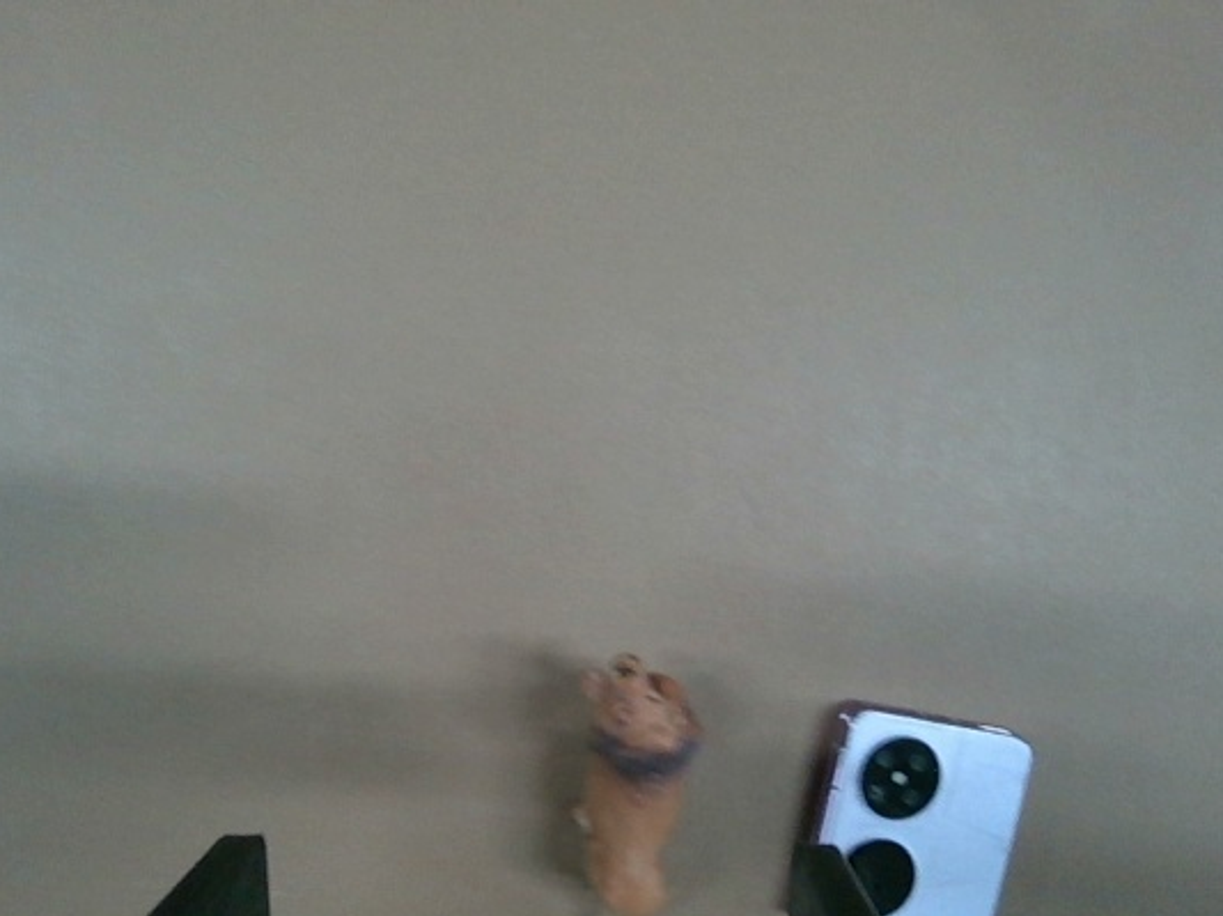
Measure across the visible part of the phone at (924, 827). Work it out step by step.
Physical size ≈ 7.7 cm
Opposite edges: (816, 807), (1012, 844)
Apparent size = √((1012 − 816)² + (844 − 807)²) = 199 px
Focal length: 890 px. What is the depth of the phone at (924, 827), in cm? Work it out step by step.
Distance from the camera = focal length × physical size / apparent size = 890 × 7.7 / 199 = 34.4 cm
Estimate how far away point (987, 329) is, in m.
0.328
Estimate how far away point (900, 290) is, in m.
0.324
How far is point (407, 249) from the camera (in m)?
0.309
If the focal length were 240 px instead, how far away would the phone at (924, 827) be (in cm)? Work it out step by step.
Distance from the camera = focal length × physical size / apparent size = 240 × 7.7 / 199 = 9.3 cm
